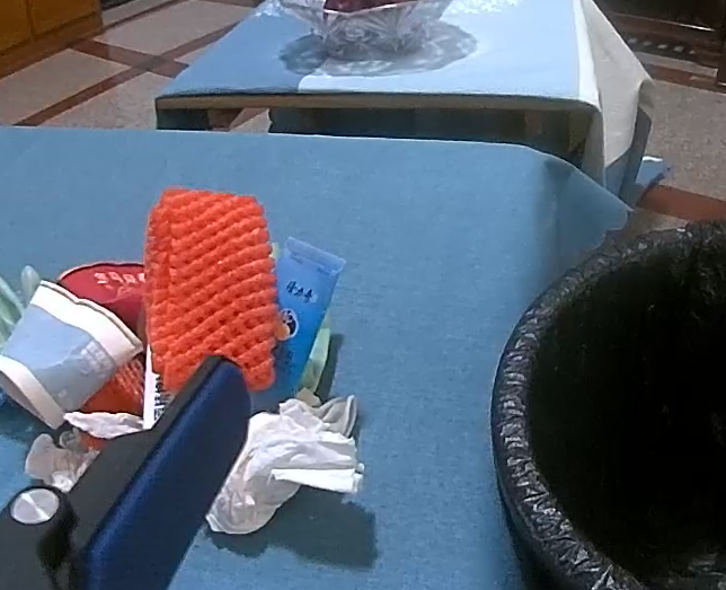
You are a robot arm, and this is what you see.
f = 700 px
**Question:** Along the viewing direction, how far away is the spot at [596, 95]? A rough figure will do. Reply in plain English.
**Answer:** 0.75 m, roughly.

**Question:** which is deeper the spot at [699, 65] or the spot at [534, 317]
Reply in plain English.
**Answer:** The spot at [699, 65] lies farther out.

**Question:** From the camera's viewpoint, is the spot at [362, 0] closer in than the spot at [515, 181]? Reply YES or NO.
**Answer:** NO

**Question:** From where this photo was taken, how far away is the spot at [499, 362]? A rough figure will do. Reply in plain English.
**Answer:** Estimated at 0.41 m.

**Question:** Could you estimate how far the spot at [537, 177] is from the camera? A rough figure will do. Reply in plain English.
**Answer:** 0.62 m, roughly.

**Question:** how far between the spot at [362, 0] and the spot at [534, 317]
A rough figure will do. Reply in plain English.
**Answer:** Somewhere around 0.61 m.

